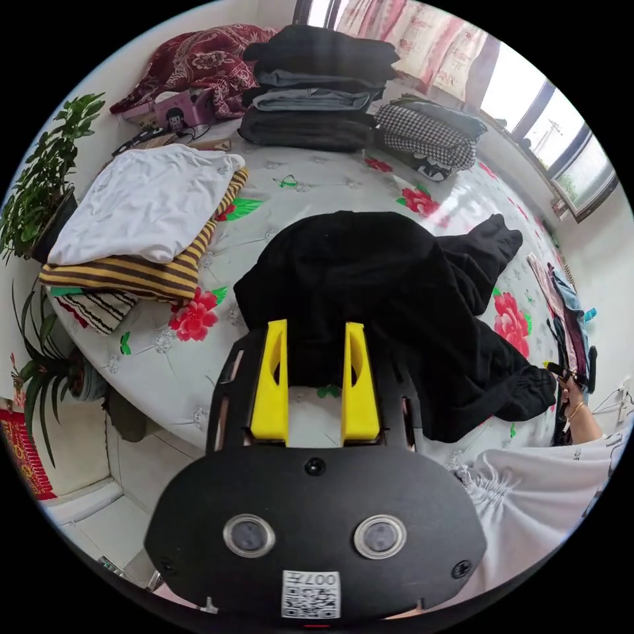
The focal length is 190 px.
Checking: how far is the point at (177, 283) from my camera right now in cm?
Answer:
~19.0cm
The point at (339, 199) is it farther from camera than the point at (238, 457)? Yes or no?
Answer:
yes
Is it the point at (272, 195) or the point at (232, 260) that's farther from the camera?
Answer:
the point at (272, 195)
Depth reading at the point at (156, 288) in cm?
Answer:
~17.2cm
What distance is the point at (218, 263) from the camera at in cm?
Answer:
~25.6cm
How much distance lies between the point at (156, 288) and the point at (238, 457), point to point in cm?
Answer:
~22.9cm
